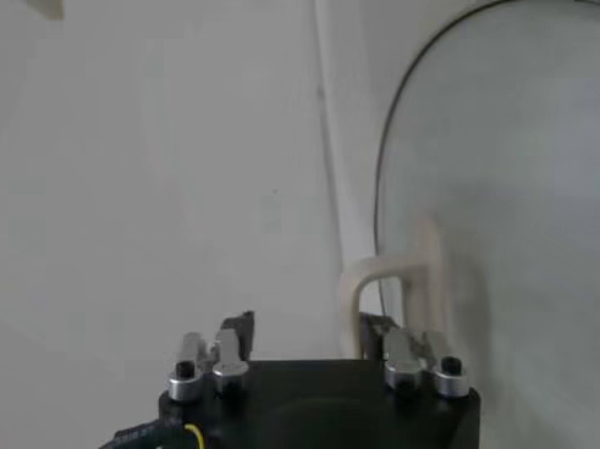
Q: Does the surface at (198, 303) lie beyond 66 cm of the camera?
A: no
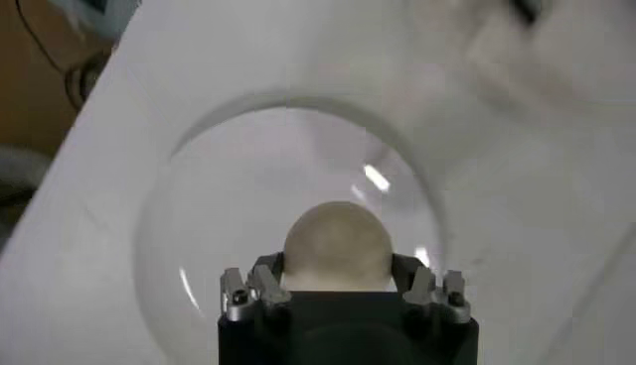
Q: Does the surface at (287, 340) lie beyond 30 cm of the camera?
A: no
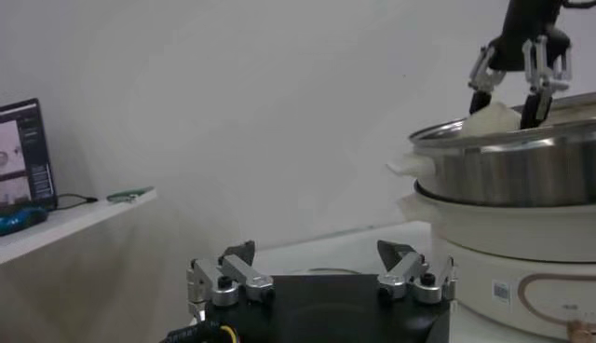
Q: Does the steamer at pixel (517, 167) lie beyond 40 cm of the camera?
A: no
